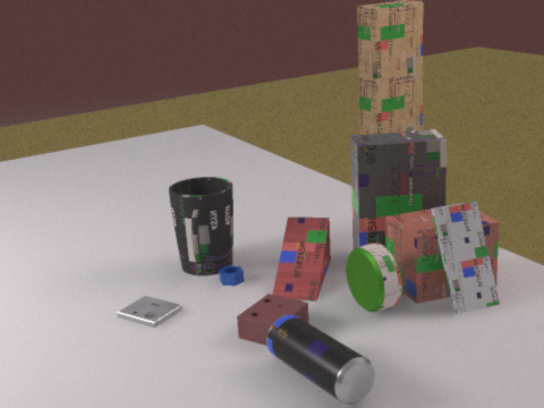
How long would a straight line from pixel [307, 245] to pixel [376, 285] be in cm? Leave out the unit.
17.6
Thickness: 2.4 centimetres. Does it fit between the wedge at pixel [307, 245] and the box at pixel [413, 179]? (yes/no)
yes
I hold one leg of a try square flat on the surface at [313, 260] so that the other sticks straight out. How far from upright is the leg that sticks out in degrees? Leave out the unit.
25
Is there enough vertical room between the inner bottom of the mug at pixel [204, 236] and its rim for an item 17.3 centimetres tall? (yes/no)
no
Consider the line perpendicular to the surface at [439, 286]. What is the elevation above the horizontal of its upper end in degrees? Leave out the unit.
0
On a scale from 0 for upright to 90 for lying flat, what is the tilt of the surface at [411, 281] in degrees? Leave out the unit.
0
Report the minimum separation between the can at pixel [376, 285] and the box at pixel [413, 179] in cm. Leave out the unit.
9.0
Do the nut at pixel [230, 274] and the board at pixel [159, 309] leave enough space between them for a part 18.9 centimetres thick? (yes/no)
no
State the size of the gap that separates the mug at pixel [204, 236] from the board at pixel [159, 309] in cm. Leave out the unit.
7.9
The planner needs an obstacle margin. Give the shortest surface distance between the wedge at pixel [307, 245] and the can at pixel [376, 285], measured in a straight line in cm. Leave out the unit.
4.5
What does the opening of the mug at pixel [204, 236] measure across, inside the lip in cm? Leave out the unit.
8.6
